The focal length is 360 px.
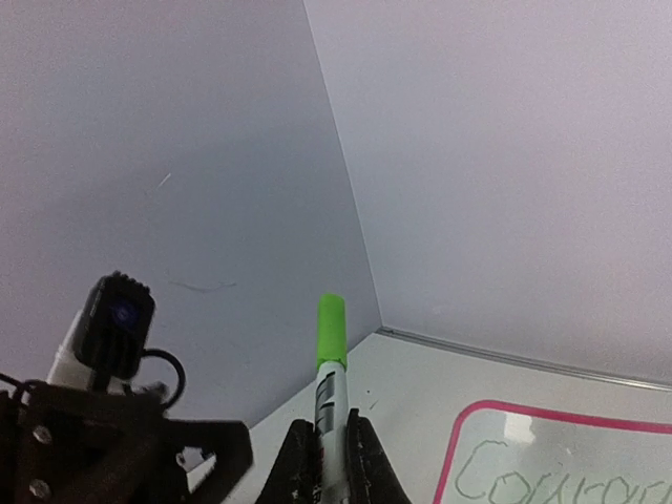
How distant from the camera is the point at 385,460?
0.228 ft

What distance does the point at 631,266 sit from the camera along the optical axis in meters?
0.406

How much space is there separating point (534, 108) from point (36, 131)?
708 mm

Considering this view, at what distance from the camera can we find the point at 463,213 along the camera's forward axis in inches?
23.82

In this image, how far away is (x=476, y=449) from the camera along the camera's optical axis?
0.216 m

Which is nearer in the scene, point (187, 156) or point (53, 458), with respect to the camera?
point (53, 458)

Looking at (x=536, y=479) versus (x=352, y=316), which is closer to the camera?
(x=536, y=479)

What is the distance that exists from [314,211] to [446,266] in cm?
28.4

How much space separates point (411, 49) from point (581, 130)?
0.311 metres

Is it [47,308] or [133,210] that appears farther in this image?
[133,210]

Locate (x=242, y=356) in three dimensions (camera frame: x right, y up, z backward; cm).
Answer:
(-15.4, -18.5, -62.3)

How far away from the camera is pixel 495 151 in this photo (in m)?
0.516

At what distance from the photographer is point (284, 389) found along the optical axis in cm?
69.2

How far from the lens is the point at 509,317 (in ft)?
1.987

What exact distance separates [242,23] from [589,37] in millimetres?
576

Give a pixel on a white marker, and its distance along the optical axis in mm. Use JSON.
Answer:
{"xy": [333, 399], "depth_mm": 98}

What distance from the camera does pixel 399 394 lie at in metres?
0.607

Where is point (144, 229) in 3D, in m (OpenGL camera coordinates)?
(-0.274, 0.037, -0.494)
